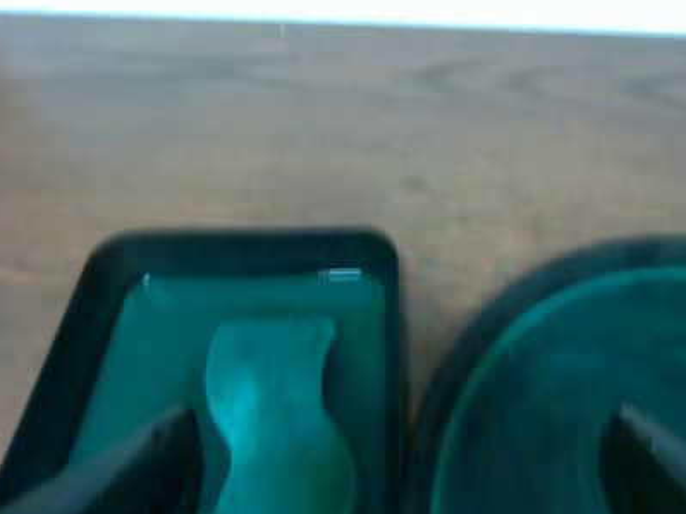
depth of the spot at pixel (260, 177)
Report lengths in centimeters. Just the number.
44.5
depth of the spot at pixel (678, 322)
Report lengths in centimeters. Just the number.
33.0
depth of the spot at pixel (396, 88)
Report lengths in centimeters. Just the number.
50.3
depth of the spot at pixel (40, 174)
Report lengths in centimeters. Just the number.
46.9
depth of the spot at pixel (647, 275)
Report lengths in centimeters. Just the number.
35.1
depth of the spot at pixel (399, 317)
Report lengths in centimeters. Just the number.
32.8
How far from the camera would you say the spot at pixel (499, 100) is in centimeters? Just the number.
48.1
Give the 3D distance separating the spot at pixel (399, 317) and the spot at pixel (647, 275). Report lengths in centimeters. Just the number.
17.1
